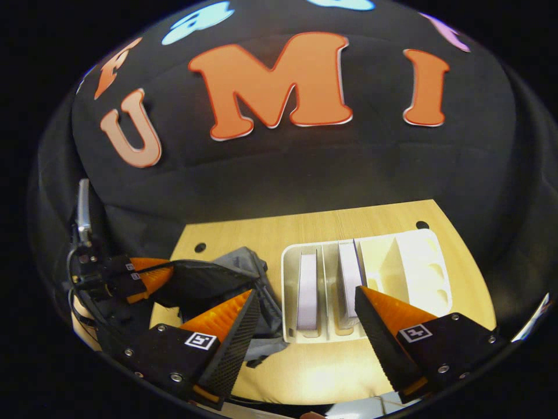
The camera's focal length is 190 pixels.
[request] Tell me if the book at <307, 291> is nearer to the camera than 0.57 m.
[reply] Yes
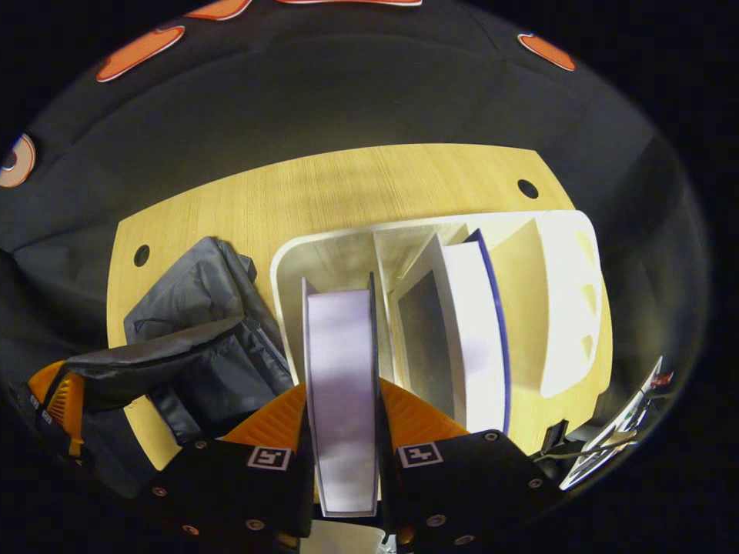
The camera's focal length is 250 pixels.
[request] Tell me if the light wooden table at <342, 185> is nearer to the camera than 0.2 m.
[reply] No
